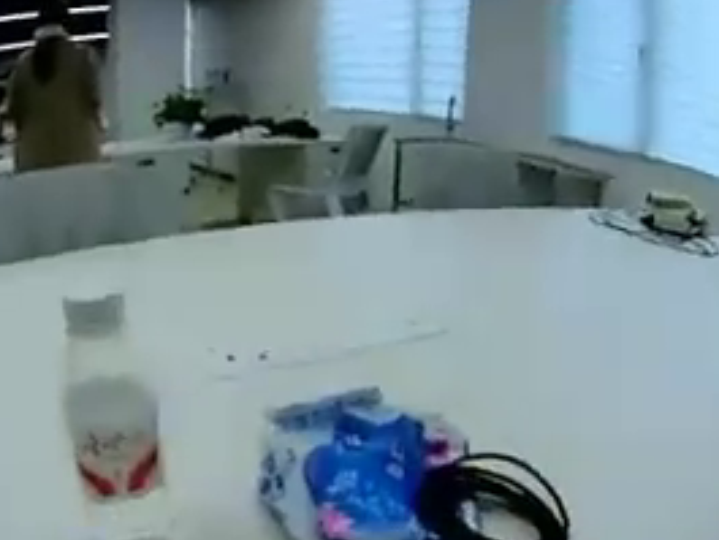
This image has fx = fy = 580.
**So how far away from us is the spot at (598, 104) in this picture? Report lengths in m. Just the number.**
2.681

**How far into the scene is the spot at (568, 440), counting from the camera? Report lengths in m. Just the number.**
0.478

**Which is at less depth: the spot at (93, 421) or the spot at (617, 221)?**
spot at (93, 421)

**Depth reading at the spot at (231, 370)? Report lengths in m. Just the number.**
0.567

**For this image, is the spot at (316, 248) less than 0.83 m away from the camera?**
no

